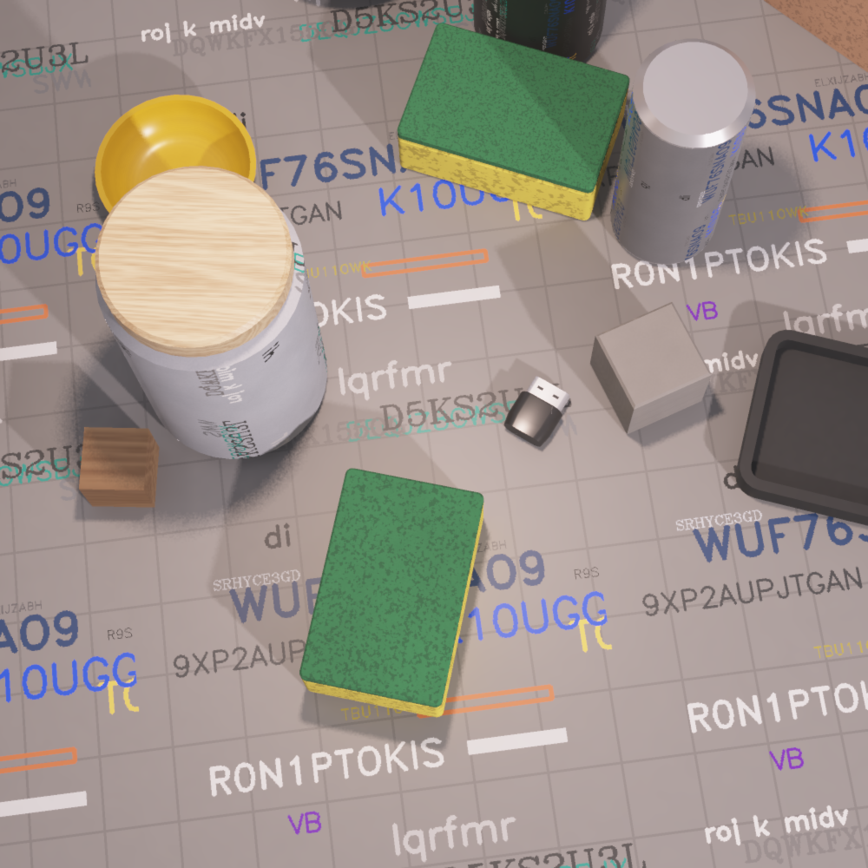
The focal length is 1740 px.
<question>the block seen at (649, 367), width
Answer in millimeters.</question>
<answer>50 mm</answer>
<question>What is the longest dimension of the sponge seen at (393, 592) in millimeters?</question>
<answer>That's around 103 mm.</answer>
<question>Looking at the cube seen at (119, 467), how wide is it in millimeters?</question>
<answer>About 37 mm across.</answer>
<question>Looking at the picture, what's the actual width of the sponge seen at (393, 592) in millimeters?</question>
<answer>That'd be about 66 mm.</answer>
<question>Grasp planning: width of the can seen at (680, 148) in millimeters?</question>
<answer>I'd estimate 52 mm.</answer>
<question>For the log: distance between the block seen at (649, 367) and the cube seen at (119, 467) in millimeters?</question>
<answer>About 251 mm.</answer>
